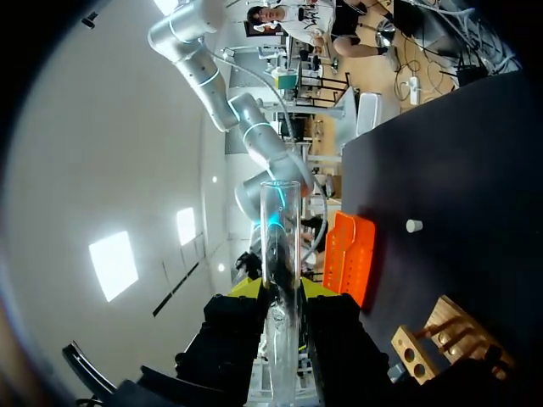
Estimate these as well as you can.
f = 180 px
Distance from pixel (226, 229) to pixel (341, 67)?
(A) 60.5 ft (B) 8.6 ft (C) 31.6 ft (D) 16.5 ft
(D)

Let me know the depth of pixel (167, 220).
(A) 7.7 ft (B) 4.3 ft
(A)

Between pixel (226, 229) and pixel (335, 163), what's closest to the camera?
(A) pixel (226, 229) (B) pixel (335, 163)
(B)

